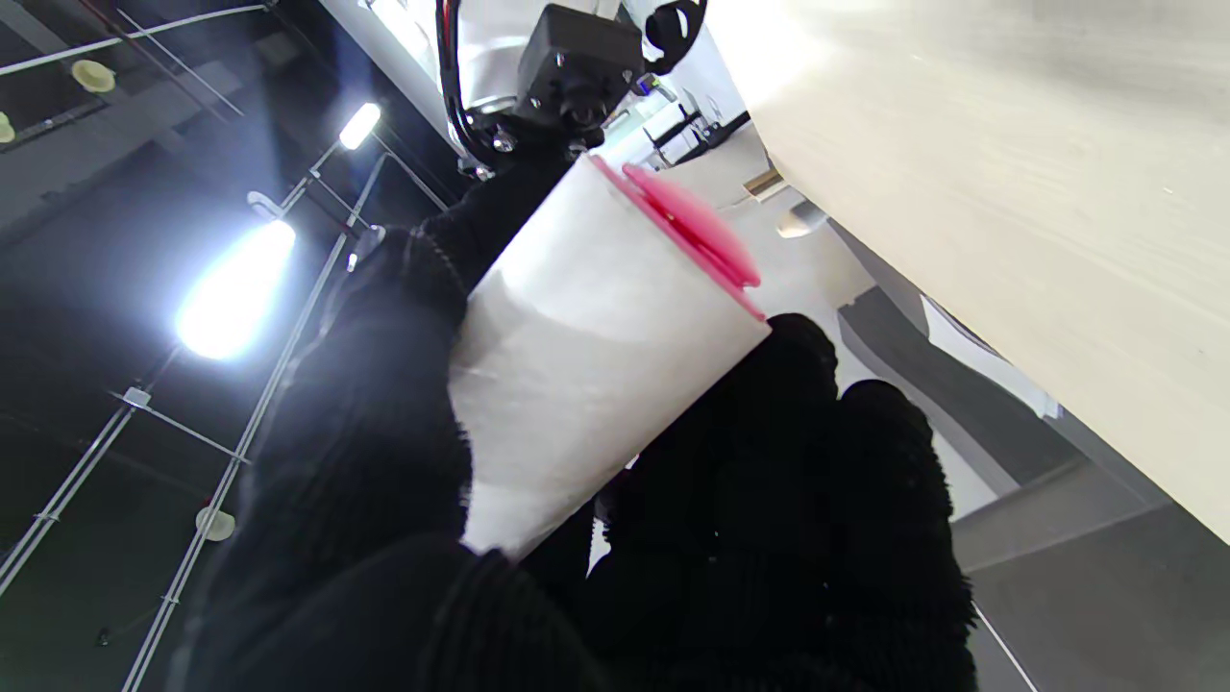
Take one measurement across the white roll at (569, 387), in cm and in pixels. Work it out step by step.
Real size ≈ 4.0 cm
Endpoints: (473, 296), (637, 452)
Size in pixels = √((637 - 473)² + (452 - 296)²) = 226 px
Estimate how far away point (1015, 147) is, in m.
0.302
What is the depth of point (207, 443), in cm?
257.6
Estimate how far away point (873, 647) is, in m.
0.084
